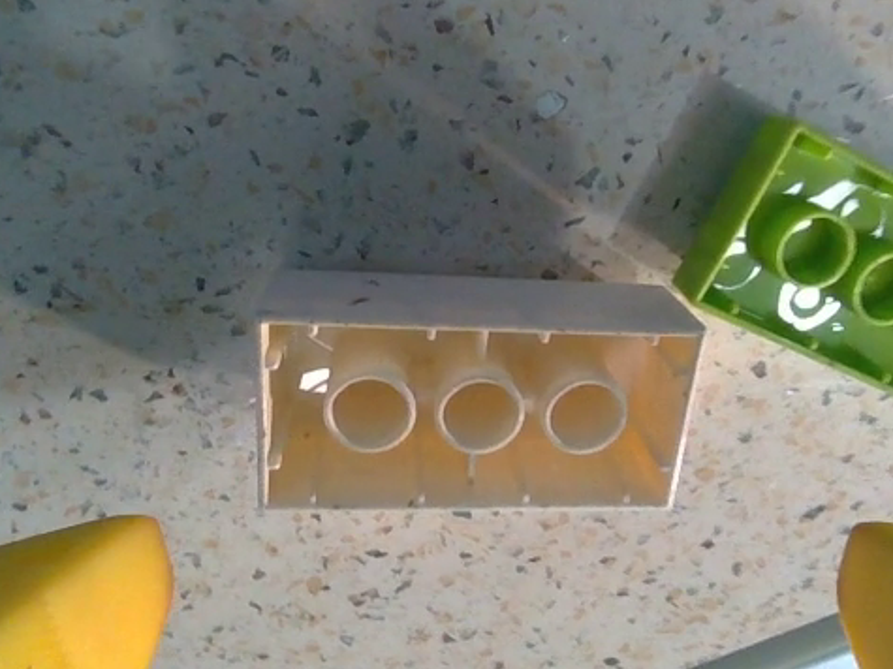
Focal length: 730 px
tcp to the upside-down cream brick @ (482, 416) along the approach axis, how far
In the pointing direction, the distance still to close between the jaws and the upside-down cream brick @ (482, 416) is 2.5 cm.

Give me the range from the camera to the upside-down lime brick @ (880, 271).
The camera is separated from the upside-down lime brick @ (880, 271) by 12.1 cm.

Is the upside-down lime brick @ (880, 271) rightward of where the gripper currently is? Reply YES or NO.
YES

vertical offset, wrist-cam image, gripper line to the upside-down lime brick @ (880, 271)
The gripper's vertical error to the upside-down lime brick @ (880, 271), expressed in its own frame, is 2.1 cm up.

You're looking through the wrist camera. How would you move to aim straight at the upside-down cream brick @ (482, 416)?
The gripper is lined up with the upside-down cream brick @ (482, 416) once it moves 0.3 cm to the left and 0.4 cm up.

